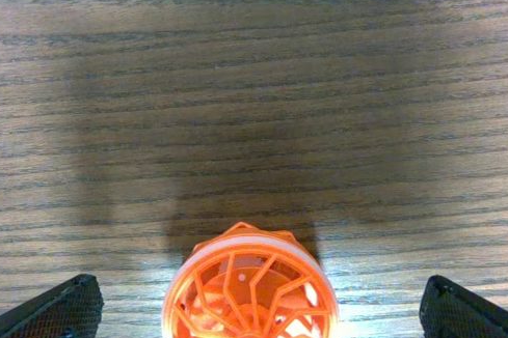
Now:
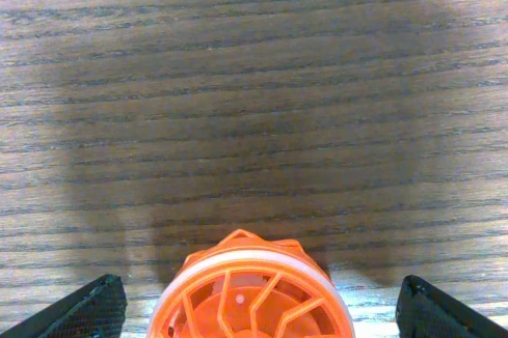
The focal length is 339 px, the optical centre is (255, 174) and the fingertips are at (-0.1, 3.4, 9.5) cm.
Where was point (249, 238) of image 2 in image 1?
[249, 229]
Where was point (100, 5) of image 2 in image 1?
[123, 31]
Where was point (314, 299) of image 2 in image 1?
[303, 277]
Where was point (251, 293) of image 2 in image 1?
[251, 272]
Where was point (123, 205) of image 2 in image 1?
[138, 201]
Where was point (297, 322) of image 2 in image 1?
[289, 297]
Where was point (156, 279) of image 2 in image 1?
[168, 266]
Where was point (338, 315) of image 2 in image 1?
[323, 290]
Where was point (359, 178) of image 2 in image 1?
[344, 178]
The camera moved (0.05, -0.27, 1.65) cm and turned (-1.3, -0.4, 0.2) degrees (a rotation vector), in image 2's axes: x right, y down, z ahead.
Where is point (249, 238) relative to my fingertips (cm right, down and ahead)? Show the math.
Same point in image 1: (249, 229)
Lens distortion: small
Corrected for the turn = (249, 229) rotated by (1.3, 0.4, -0.2) degrees = (252, 221)
Shift in y = 221 - 238 = -17 px
Pixels from centre = 221 - 174 = 47 px
Depth = (focal length · move down - pixels from centre · move ahead) / shift = (339 · (-0.27) - 47 · 1.65) / (-17) = (-91.53 - 77.55) / (-17) = -169.08 / (-17) = 9.9 cm
Right of the camera = (x - centre x) · depth / focal length = (249 - 255) · 9.9 / 339 = -0.2 cm
Down from the camera = (y - centre y) · depth / focal length = (238 - 174) · 9.9 / 339 = 1.9 cm
From the fingertips = (right, down, depth) - fingertips = (-0.2, 1.9, 9.9) - (-0.1, 3.4, 9.5) = (-0.1, -1.5, 0.4) cm
Would the fingertips close on that exact spot? maybe
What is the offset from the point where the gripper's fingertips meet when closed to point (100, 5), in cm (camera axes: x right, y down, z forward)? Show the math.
Same point in image 1: (123, 31)
Lens distortion: small
Corrected for the turn = (123, 31) rotated by (1.3, 0.4, -0.2) degrees = (124, 23)
Shift in x = 124 - 100 = 24 px
Pixels from centre = 124 - 255 = -131 px
Depth = (focal length · move right - pixels from centre · move ahead) / shift = (339 · 0.05 - (-131) · 1.65) / 24 = (16.95 - (-216.15)) / 24 = 233.1 / 24 = 9.7 cm
Right of the camera = (x - centre x) · depth / focal length = (100 - 255) · 9.7 / 339 = -4.4 cm
Down from the camera = (y - centre y) · depth / focal length = (5 - 174) · 9.7 / 339 = -4.8 cm
From the fingertips = (right, down, depth) - fingertips = (-4.4, -4.8, 9.7) - (-0.1, 3.4, 9.5) = (-4.3, -8.2, 0.2) cm
Would the fingertips close on that exact spot? no
